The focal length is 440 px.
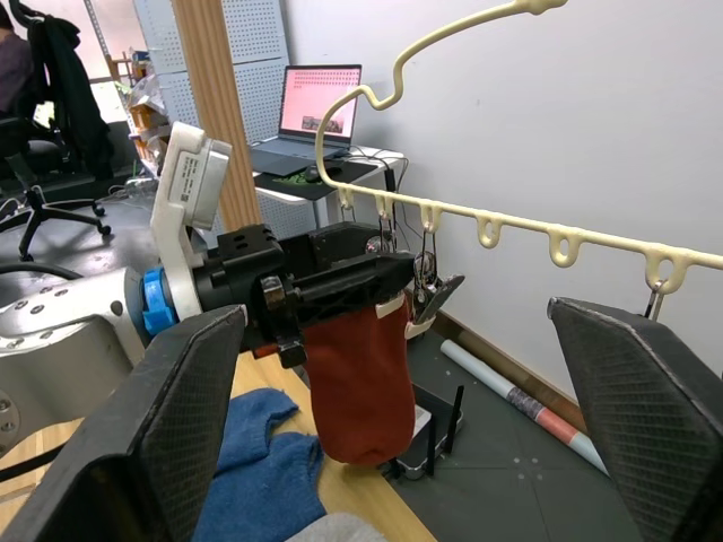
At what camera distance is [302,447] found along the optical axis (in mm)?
389

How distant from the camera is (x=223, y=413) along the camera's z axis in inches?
3.50

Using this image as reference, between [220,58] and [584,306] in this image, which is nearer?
[584,306]

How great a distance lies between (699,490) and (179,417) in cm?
7.7

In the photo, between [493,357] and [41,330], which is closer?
[41,330]

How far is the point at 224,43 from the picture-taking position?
459 millimetres

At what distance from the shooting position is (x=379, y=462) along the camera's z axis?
376 millimetres

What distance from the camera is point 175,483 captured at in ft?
0.22

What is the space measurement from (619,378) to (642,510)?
0.070 feet

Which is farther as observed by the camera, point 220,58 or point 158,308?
point 220,58

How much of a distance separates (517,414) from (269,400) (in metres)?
0.98

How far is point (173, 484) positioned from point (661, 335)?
0.08 metres

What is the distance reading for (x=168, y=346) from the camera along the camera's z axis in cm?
7.7

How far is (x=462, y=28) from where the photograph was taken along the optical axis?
17.9 cm

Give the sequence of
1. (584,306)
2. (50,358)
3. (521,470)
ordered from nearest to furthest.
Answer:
1. (584,306)
2. (50,358)
3. (521,470)

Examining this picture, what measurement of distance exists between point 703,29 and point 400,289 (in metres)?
0.79

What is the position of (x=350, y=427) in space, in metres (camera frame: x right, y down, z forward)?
(-0.009, 0.123, 0.344)

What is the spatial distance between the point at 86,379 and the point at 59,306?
3.4 centimetres

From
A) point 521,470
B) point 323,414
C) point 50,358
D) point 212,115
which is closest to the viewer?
point 50,358

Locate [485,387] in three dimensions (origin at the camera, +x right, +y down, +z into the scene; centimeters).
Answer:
(36.5, 35.3, 131.3)

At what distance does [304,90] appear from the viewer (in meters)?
1.40

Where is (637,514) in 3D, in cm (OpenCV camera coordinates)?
(4.6, 4.1, 7.4)

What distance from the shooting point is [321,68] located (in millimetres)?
1341
